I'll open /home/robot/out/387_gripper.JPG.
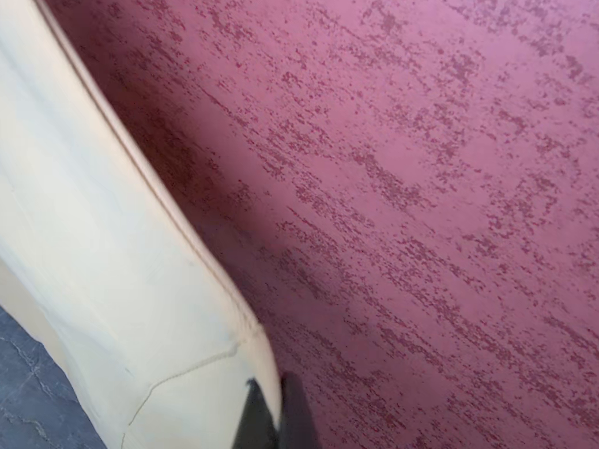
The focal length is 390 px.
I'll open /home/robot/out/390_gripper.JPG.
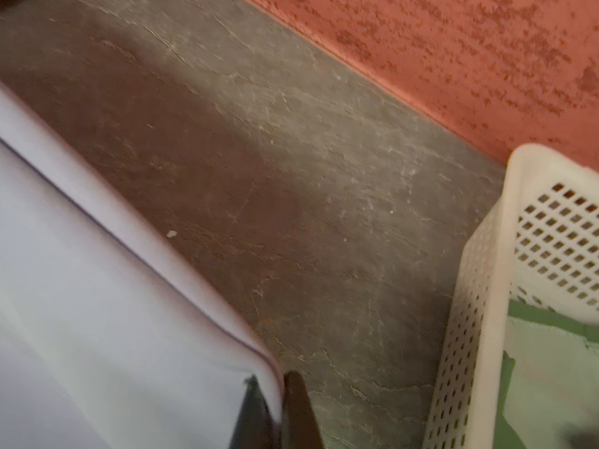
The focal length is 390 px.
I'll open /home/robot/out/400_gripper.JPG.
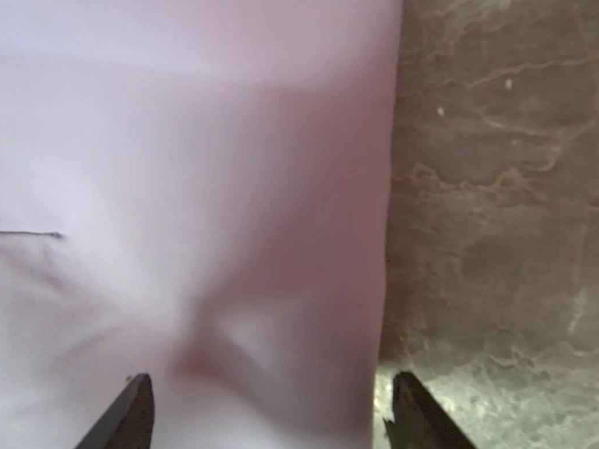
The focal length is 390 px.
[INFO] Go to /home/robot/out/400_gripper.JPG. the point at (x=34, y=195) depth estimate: 96 millimeters
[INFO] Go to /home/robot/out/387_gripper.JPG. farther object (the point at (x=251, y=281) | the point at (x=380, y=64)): the point at (x=251, y=281)
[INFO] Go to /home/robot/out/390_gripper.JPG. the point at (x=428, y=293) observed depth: 363 millimeters
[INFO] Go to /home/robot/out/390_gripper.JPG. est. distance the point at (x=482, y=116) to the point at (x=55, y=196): 476 millimeters
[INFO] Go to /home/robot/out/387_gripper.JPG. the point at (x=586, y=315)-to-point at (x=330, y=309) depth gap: 82 millimeters
